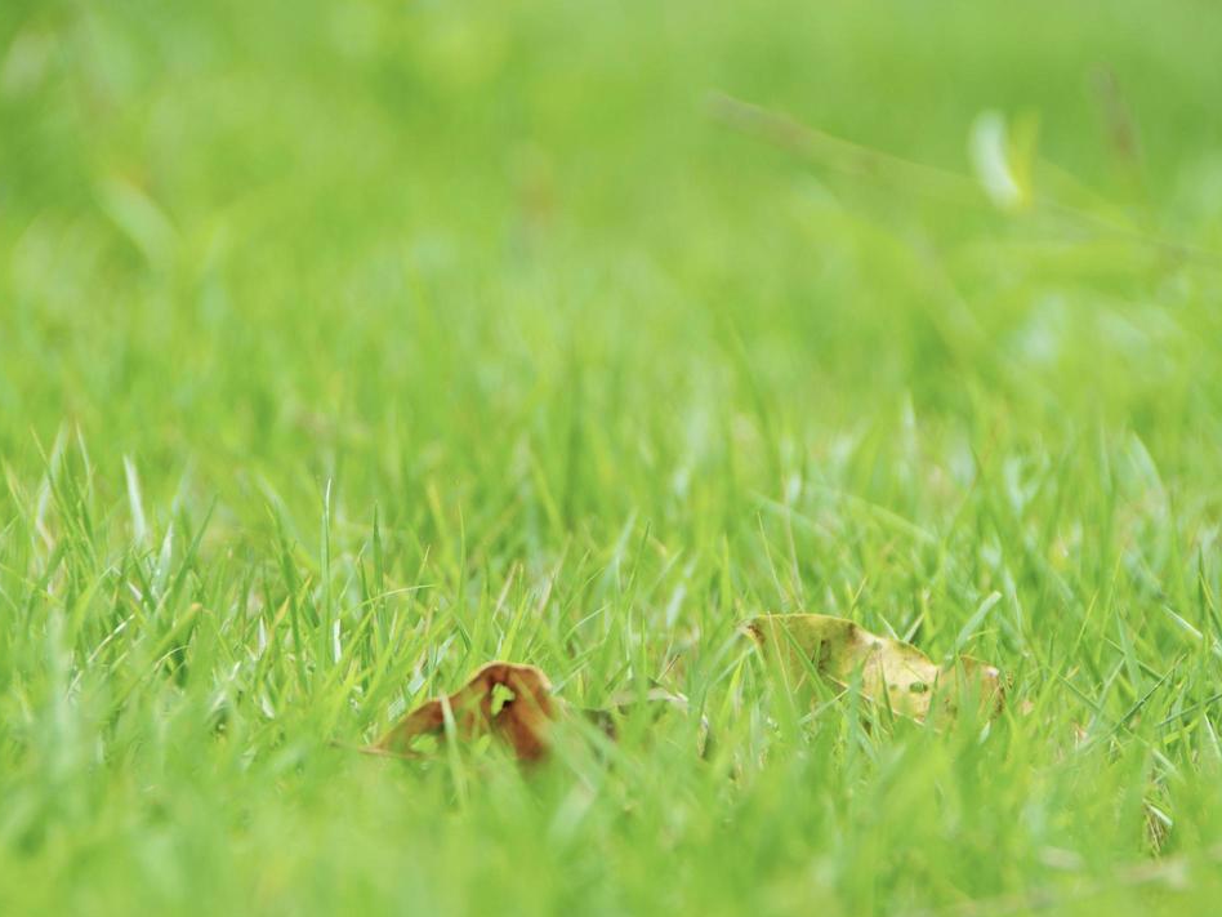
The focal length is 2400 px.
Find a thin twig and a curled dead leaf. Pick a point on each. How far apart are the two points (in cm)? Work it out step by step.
Thin twig: at (1178, 868), depth ≈ 57.6 cm
Curled dead leaf: at (516, 713), depth ≈ 63.4 cm
Offset in the image plane ≈ 16.8 cm
Depth offset = 63.4 - 57.6 = 5.8 cm
Total distance = √(offset in the image plane² + depth offset²) = √(16.8² + 5.8²) = 17.8 cm
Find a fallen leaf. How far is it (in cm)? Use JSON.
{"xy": [872, 663], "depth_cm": 69.9}
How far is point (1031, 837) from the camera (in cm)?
59.2
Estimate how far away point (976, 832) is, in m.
0.594
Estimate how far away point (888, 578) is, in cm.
76.3
